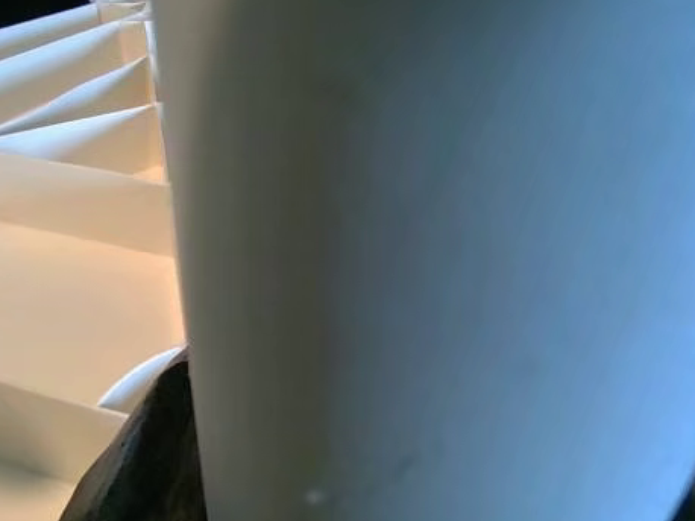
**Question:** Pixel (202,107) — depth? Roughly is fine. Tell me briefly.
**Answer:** Roughly 2 inches from the viewpoint.

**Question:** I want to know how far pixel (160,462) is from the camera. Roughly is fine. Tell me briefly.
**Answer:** Close to 2 inches.

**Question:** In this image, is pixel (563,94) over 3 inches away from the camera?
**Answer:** No.

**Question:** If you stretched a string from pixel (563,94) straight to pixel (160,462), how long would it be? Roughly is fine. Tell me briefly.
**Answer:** 2 inches

